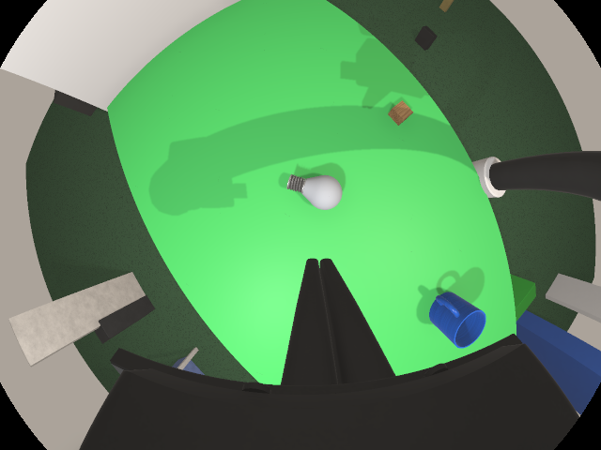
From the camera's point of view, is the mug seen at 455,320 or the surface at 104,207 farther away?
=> surface at 104,207
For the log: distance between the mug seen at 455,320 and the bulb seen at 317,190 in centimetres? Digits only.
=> 32.5
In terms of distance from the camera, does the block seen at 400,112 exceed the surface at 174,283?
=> no
